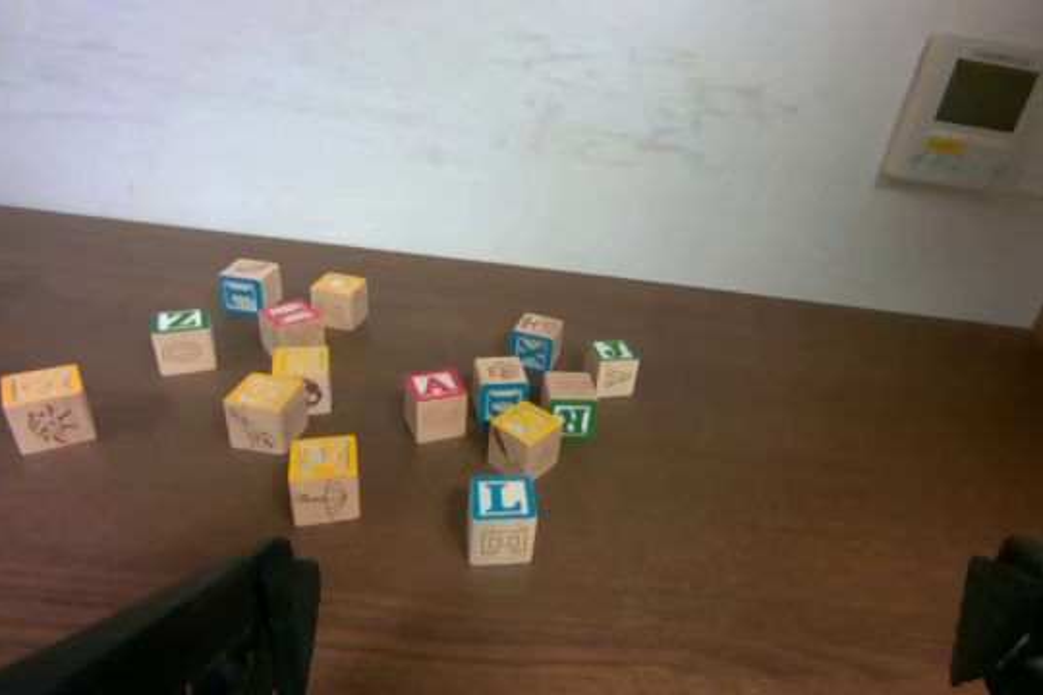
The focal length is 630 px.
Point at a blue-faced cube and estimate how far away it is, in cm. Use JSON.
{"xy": [250, 280], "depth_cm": 45.8}
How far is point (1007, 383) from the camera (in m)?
0.57
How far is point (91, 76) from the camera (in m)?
0.53
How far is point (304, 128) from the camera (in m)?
0.56
